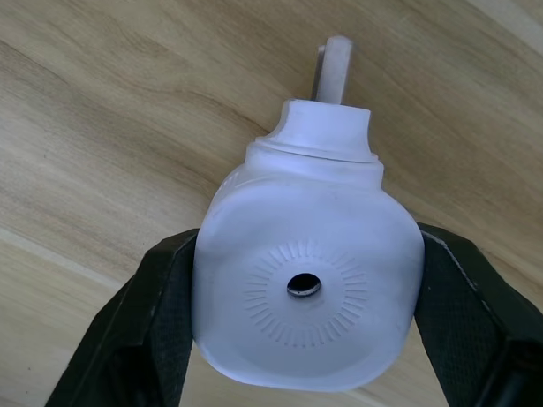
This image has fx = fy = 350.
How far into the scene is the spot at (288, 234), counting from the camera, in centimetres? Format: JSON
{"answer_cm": 7.8}
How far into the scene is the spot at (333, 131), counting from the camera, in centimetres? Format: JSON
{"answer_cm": 7.8}
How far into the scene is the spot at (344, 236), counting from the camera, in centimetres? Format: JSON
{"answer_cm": 7.8}
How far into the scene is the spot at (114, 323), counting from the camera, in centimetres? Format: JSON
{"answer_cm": 6.2}
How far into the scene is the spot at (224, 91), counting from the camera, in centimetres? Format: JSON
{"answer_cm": 10.8}
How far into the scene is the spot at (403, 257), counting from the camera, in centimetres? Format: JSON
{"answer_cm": 8.1}
